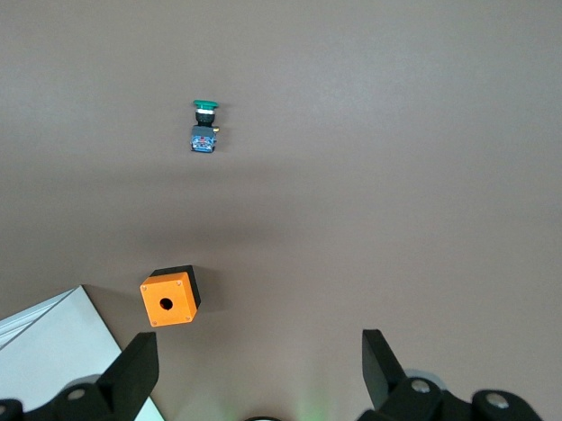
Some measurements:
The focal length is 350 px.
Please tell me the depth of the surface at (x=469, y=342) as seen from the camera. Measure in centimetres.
65.2
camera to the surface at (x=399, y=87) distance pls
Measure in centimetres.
54.2
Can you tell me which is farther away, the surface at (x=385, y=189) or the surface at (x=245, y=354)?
surface at (x=245, y=354)
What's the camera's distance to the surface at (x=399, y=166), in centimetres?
57.3
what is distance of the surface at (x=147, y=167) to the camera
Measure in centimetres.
58.3
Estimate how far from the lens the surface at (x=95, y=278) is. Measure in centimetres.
63.6
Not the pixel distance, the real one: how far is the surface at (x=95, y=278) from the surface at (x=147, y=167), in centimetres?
23.4
